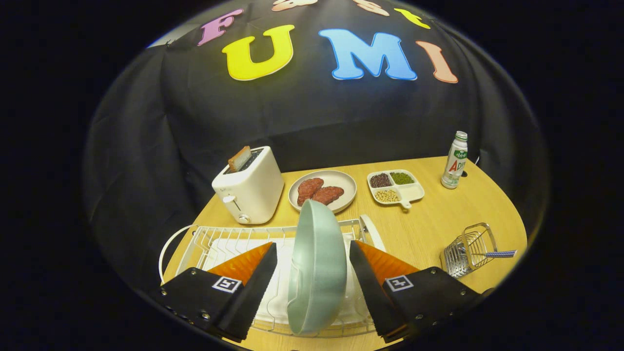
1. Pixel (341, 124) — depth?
534 millimetres.
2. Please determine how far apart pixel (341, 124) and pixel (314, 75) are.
232 millimetres.
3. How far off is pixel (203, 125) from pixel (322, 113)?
505 millimetres.
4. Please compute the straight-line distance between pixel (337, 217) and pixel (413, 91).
607 millimetres.
